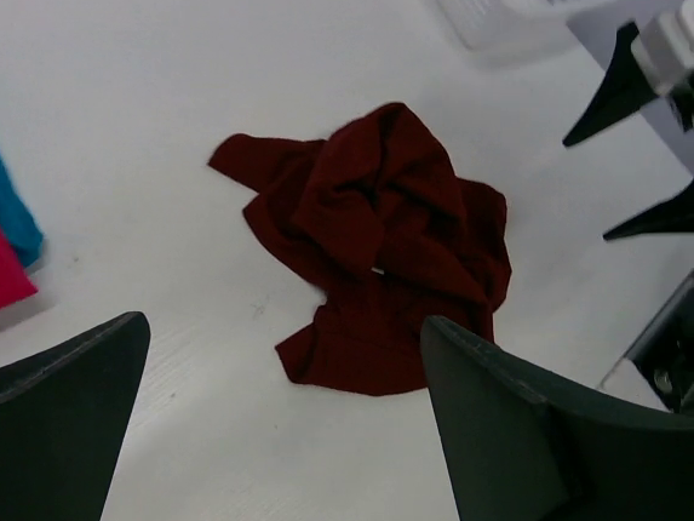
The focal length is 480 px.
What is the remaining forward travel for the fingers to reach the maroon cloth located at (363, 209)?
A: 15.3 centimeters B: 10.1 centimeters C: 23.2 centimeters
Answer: C
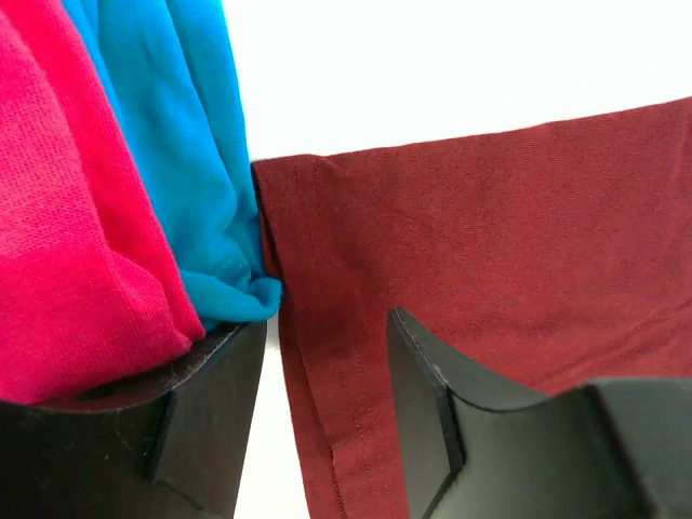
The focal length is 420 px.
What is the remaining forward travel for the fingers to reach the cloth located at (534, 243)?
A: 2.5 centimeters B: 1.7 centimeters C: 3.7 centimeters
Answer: C
